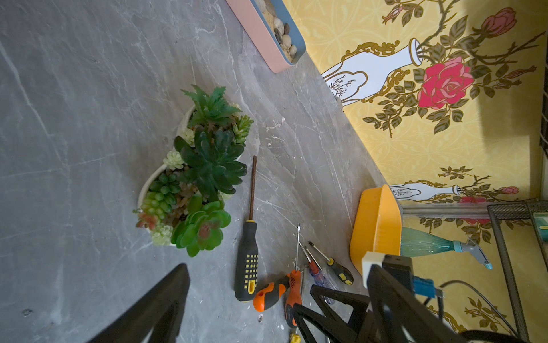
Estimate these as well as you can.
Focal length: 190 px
If the photo were rotated 180 degrees, which side would the potted succulent end up on, right or left?
A) left B) right
B

If you guide a person facing the camera toward the potted succulent by clock directions, with 12 straight ahead, is it closer to 3 o'clock or 9 o'clock?
A) 9 o'clock B) 3 o'clock
B

